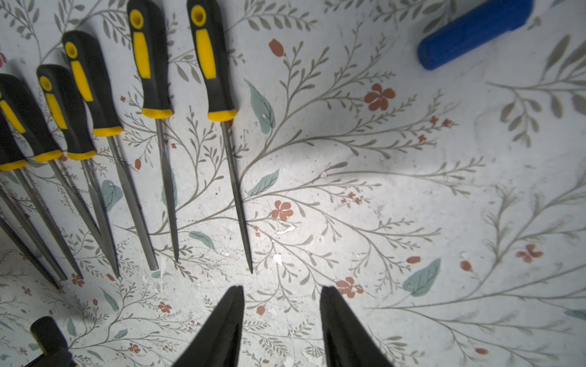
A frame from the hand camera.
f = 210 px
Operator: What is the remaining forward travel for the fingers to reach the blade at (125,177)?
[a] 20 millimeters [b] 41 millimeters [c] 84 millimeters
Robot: c
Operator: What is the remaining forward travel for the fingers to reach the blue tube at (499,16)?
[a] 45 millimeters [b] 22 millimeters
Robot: a
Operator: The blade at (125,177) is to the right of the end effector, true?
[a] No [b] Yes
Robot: a
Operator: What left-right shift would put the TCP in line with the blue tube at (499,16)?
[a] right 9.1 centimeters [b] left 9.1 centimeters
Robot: a
